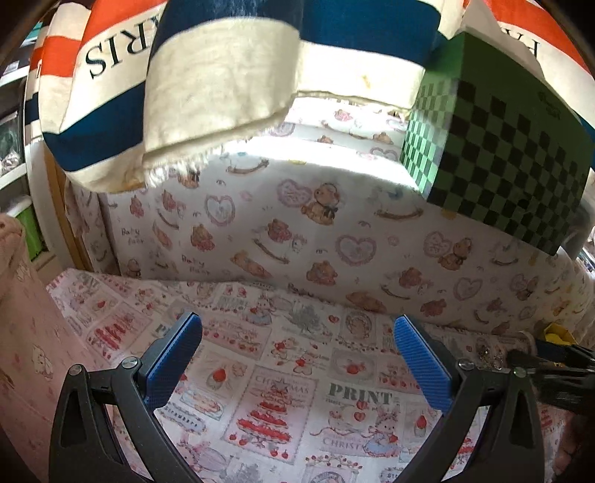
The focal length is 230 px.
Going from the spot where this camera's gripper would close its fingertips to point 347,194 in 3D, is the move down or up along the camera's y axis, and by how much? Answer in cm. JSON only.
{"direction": "up", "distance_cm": 7.7}

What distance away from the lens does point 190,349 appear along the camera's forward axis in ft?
0.30

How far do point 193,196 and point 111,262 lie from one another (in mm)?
269

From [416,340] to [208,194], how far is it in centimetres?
20.2

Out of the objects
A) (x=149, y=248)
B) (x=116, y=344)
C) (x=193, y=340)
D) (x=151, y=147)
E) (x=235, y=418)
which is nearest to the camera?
(x=151, y=147)

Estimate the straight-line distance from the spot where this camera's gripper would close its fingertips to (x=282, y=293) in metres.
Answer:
0.11

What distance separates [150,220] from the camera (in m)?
0.25

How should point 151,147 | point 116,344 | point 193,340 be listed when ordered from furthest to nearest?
point 116,344, point 193,340, point 151,147

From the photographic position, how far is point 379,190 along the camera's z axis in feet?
0.54

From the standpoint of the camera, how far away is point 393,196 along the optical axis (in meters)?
0.16

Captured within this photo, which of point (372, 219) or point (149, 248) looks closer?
point (372, 219)

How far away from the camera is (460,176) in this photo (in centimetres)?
11.8

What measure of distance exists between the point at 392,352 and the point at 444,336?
80 mm

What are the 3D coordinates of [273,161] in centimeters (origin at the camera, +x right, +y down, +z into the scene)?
(-1.8, -7.0, 17.6)

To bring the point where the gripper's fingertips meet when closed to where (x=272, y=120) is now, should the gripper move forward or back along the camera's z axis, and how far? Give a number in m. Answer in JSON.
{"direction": "back", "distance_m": 0.050}

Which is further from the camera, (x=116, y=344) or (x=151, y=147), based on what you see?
(x=116, y=344)

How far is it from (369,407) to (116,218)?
0.37 meters

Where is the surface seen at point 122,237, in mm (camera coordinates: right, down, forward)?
(-250, -15, 260)

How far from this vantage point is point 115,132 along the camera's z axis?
0.15 m

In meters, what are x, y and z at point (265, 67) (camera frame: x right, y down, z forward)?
(-0.011, -0.065, 0.063)

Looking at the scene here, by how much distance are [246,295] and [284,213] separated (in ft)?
0.32

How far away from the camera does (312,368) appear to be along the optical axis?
169 mm

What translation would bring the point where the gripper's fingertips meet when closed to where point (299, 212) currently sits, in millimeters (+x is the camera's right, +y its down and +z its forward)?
(4, -65, 62)

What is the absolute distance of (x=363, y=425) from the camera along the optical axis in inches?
4.99

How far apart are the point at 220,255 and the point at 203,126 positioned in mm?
190

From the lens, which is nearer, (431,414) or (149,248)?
(431,414)

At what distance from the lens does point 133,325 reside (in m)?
0.18
